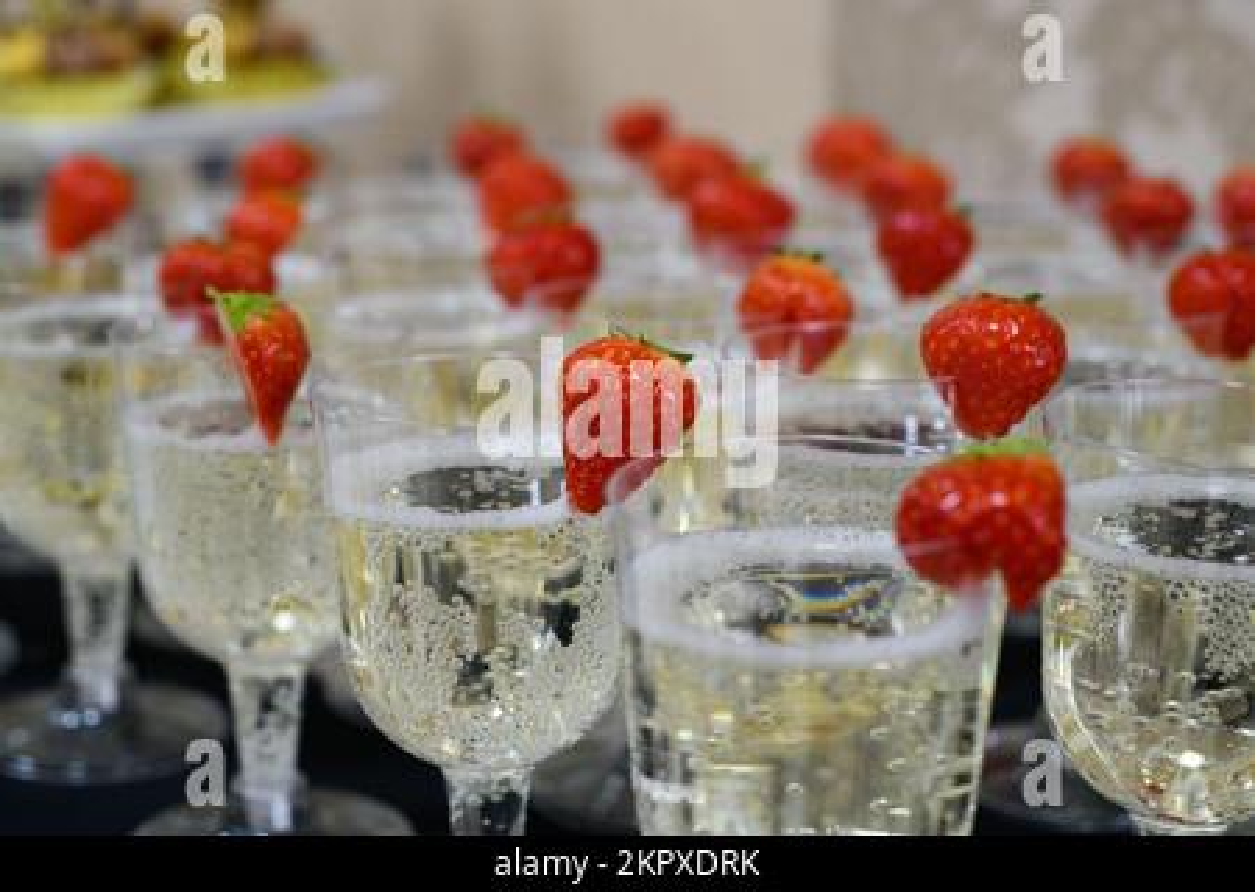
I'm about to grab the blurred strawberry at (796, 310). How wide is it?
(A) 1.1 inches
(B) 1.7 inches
(A) 1.1 inches
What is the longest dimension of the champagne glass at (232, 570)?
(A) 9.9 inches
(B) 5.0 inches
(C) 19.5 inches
(B) 5.0 inches
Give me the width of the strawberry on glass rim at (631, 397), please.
1.1 inches.
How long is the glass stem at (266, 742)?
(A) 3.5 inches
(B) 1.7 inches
(B) 1.7 inches
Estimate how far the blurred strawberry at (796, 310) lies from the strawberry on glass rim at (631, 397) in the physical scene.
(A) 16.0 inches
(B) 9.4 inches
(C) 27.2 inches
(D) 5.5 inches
(D) 5.5 inches
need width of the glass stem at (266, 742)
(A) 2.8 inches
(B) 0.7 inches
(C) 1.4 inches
(B) 0.7 inches
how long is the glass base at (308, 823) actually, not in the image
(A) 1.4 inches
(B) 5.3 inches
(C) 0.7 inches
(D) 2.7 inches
(D) 2.7 inches
